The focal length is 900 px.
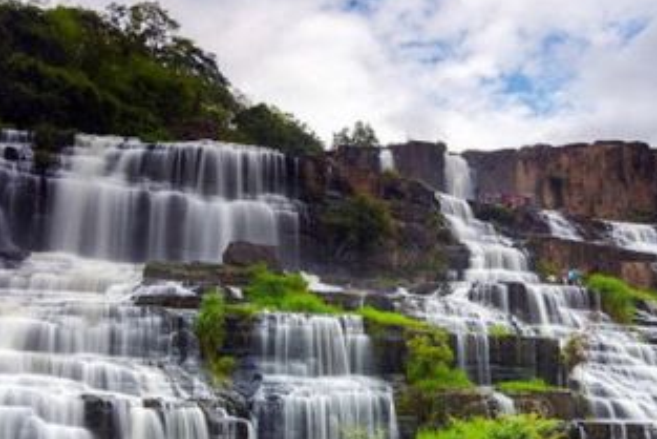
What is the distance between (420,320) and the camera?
2043 cm

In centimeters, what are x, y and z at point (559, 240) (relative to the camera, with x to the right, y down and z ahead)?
(841, 74, 3221)

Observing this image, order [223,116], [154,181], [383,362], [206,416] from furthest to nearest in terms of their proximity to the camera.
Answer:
[223,116] > [154,181] > [383,362] > [206,416]

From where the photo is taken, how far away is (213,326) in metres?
18.0

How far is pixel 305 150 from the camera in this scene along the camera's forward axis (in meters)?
43.9

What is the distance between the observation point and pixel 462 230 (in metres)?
33.6

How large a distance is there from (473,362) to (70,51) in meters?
28.8

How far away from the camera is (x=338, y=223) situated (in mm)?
30486

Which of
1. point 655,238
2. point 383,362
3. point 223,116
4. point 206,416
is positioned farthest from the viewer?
point 223,116

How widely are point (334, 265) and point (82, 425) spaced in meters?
16.0

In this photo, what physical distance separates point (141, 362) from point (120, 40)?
32625 mm

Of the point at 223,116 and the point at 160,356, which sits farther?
the point at 223,116

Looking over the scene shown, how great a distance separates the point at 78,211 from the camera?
1153 inches

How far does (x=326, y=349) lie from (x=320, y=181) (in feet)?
46.5

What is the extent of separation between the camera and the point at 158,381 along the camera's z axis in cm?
1657

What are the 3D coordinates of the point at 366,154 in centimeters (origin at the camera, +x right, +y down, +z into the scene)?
(212, -353, 4979)

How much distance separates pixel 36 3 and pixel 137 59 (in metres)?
6.82

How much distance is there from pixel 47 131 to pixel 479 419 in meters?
20.4

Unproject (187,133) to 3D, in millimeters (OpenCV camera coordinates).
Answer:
(-6114, -3732, 41058)

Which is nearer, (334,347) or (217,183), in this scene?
(334,347)

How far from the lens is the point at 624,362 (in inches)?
863

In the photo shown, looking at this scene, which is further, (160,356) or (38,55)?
(38,55)

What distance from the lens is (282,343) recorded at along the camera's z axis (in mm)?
18530
